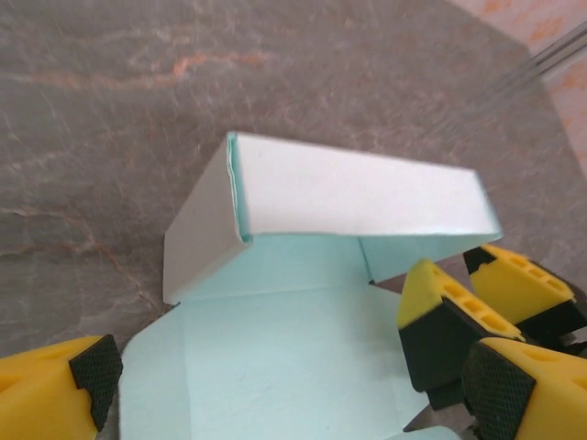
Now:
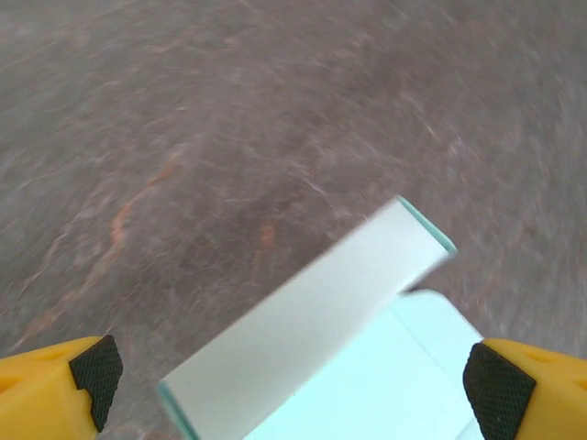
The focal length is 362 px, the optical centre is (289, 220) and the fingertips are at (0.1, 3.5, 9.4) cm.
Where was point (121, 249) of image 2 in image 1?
[175, 83]
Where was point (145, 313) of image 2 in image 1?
[164, 145]
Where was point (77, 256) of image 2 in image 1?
[132, 57]
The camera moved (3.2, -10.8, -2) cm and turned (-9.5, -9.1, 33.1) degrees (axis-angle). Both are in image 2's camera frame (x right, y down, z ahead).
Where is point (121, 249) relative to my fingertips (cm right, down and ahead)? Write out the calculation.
Same point in image 1: (175, 83)
Lens distortion: small
Corrected for the turn = (175, 83) rotated by (9.5, 9.1, -33.1) degrees = (155, 94)
Parallax in y = 94 - 249 = -155 px
Pixels from centre = 94 - 220 = -126 px
Depth = (focal length × move down - pixels from centre × move ahead) / parallax = (362 × (-10.8) - (-126) × (-2)) / (-155) = (-3909.6 - 252) / (-155) = -4161.6 / (-155) = 26.8 cm
Right of the camera = (x - centre x) × depth / focal length = (121 - 289) × 26.8 / 362 = -12.4 cm
Down from the camera = (y - centre y) × depth / focal length = (249 - 220) × 26.8 / 362 = 2.1 cm
From the fingertips = (right, down, depth) - fingertips = (-12.4, 2.1, 26.8) - (0.1, 3.5, 9.4) = (-12.5, -1.4, 17.4) cm
Between the fingers? no
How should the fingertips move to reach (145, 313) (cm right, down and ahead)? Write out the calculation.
Same point in image 1: (164, 145)
Lens distortion: small
Corrected for the turn = (164, 145) rotated by (9.5, 9.1, -33.1) degrees = (183, 153)
Parallax in y = 153 - 313 = -160 px
Pixels from centre = 153 - 220 = -67 px
Depth = (focal length × move down - pixels from centre × move ahead) / parallax = (362 × (-10.8) - (-67) × (-2)) / (-160) = (-3909.6 - 134) / (-160) = -4043.6 / (-160) = 25.3 cm
Right of the camera = (x - centre x) × depth / focal length = (145 - 289) × 25.3 / 362 = -10.1 cm
Down from the camera = (y - centre y) × depth / focal length = (313 - 220) × 25.3 / 362 = 6.5 cm
From the fingertips = (right, down, depth) - fingertips = (-10.1, 6.5, 25.3) - (0.1, 3.5, 9.4) = (-10.2, 3.0, 15.9) cm
Between the fingers? no
